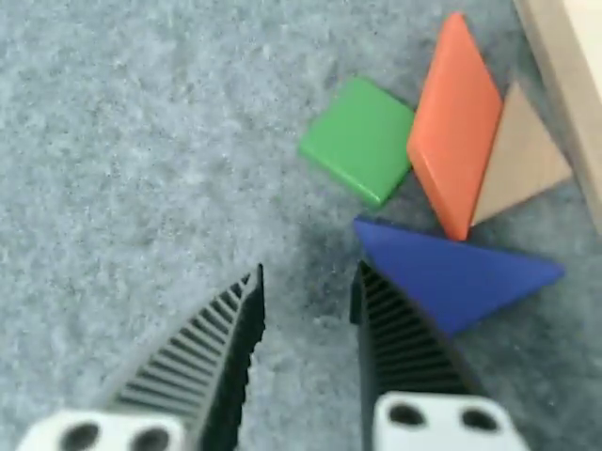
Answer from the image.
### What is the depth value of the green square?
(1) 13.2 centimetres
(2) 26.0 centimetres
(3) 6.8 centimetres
(1)

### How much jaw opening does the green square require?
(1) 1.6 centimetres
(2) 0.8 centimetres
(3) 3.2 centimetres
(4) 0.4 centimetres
(3)

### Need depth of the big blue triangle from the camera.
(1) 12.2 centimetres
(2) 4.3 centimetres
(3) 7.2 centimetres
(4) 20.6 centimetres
(1)

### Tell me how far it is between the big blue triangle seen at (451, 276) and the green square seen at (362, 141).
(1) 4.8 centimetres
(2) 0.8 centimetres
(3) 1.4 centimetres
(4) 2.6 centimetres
(1)

